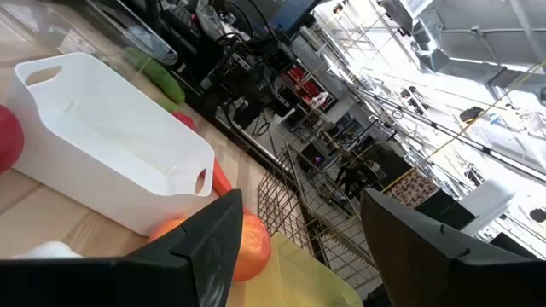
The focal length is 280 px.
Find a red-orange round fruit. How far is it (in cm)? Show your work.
Position in the image: (254, 251)
Edge pixels: (249, 279), (259, 219)
Apparent size = sqrt((259 - 249)^2 + (279 - 219)^2) = 61 px
True size ≈ 7.4 cm
Depth = focal length * true size / apparent size = 280 * 7.4 / 61 = 34.0 cm
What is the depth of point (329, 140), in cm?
421.9
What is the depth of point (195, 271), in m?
0.061
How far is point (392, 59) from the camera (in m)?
4.281
